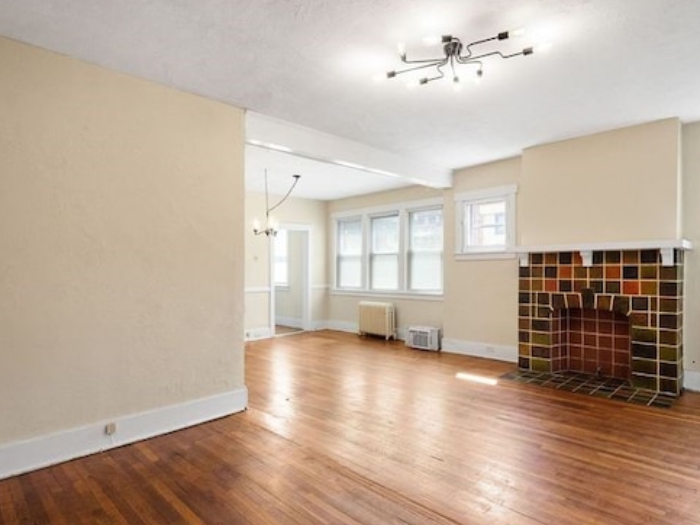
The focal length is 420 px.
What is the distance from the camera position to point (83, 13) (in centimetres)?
249

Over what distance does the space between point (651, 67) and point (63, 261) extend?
4.21 meters

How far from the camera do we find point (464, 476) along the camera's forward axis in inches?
93.6

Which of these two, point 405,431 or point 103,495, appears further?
point 405,431

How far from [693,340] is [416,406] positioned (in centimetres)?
289

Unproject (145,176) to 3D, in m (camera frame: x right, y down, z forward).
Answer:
(-1.49, -0.63, 3.26)

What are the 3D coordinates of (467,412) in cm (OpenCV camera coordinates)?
(101, 128, 345)

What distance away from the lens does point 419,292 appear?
22.5 ft

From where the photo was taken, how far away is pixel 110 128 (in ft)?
10.2

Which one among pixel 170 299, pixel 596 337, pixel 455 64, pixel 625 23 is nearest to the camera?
pixel 625 23

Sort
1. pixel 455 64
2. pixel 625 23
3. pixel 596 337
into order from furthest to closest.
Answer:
pixel 596 337, pixel 455 64, pixel 625 23

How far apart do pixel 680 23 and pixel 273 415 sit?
3.88 m

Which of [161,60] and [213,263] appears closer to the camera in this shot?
[161,60]

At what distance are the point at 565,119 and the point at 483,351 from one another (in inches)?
123

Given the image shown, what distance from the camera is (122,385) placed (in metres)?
3.10

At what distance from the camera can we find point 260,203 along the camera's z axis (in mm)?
7652

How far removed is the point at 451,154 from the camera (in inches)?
205

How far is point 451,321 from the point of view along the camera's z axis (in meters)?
6.02

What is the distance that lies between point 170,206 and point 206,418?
1.71m

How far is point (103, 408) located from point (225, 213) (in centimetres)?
169

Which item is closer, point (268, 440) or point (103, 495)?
point (103, 495)

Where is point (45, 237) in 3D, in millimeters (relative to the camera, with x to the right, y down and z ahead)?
(-1914, -154, 2851)

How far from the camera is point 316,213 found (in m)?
8.61
